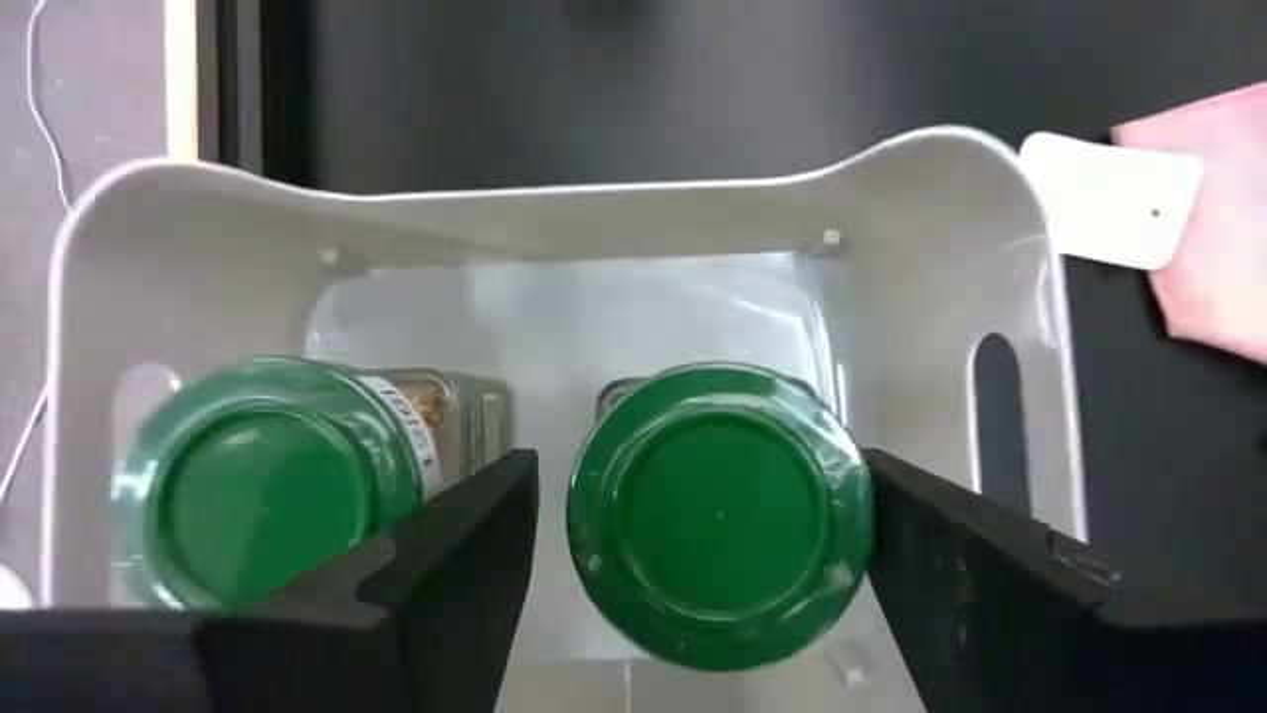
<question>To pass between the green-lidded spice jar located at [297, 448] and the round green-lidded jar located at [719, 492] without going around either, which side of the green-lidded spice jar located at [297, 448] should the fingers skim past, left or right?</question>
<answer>right</answer>
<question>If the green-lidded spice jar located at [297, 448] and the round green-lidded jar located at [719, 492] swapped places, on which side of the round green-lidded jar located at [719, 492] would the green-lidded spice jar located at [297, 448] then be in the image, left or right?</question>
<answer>right</answer>
